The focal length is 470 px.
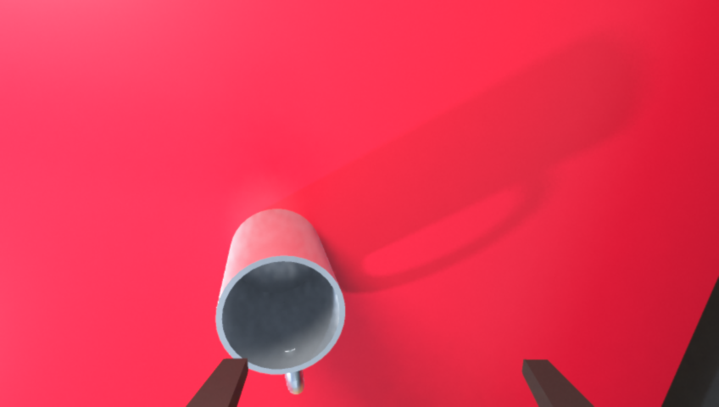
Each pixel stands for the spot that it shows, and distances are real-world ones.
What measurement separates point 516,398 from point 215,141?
13.17 inches

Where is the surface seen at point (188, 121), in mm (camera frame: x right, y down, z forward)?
(-114, -55, 311)

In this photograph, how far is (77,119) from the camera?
29.7 centimetres

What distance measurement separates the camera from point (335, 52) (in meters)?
0.320

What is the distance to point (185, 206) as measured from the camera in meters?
0.322

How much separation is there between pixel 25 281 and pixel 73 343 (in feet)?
0.175

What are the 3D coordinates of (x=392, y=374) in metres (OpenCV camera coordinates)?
(0.027, 0.140, 0.382)

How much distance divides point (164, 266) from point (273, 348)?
0.114 metres

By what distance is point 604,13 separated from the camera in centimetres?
35.3

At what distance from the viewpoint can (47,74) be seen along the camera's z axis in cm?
28.9

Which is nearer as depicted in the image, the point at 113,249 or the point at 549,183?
the point at 113,249

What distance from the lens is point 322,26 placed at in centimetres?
31.5

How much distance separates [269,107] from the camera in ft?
1.046

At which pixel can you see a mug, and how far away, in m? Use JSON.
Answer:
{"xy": [279, 297], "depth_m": 0.336}

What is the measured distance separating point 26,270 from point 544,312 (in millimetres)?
394

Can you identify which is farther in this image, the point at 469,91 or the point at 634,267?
the point at 634,267

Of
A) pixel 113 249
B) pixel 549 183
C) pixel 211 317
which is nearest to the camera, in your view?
pixel 113 249

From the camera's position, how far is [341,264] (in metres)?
0.354
